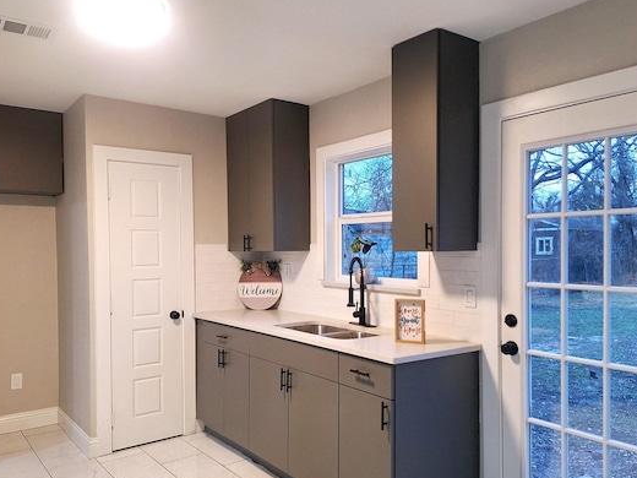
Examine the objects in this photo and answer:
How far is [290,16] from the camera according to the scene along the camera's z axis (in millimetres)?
2508

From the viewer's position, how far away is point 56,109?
414cm

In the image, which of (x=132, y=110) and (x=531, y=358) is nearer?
(x=531, y=358)

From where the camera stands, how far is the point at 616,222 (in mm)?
2260

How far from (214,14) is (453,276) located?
1771mm

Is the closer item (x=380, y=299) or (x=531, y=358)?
(x=531, y=358)

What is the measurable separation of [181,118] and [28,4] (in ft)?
5.79

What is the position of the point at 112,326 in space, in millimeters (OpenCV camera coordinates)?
(-1445, 614, 3753)

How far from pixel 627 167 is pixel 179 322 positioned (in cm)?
312

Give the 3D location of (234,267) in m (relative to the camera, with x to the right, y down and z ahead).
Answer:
(-0.68, 0.24, 4.38)

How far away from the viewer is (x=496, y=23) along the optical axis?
2.59 m

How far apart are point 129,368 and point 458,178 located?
2.64 meters

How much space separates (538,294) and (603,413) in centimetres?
58

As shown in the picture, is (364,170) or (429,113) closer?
(429,113)

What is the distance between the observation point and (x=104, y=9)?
94.7 inches

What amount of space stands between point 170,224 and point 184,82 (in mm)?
1080

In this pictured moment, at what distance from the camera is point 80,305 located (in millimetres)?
3880

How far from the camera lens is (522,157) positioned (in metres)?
2.61

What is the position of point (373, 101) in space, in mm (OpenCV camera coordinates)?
(347, -874, 3457)

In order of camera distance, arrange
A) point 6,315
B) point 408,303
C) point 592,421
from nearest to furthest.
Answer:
1. point 592,421
2. point 408,303
3. point 6,315

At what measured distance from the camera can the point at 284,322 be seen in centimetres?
359

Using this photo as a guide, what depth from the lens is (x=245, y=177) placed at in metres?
4.11

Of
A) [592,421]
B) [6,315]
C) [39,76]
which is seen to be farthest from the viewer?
[6,315]
